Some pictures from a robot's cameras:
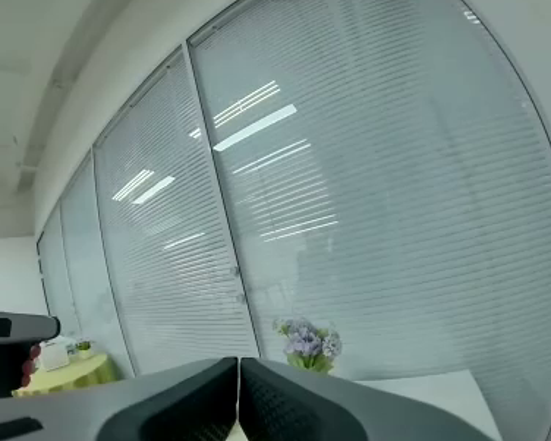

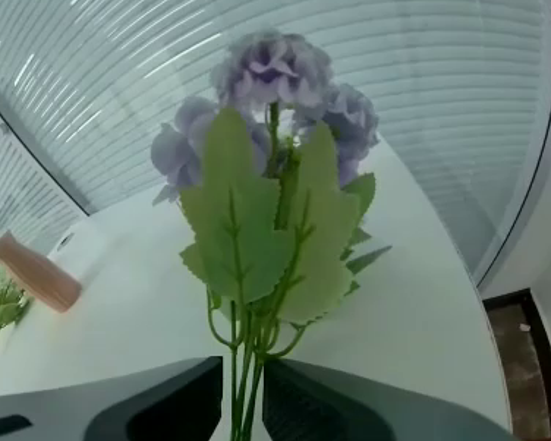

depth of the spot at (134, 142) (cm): 38.5
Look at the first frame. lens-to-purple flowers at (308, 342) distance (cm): 42.3
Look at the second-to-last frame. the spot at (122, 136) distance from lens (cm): 120.5
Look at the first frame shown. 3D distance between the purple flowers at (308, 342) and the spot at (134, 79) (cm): 170.3
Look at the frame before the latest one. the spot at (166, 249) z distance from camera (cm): 98.6
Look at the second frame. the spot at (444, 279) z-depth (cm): 13.2
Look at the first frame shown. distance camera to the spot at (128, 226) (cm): 113.7
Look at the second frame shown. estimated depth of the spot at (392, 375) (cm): 9.9
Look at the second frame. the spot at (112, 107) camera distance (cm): 33.5
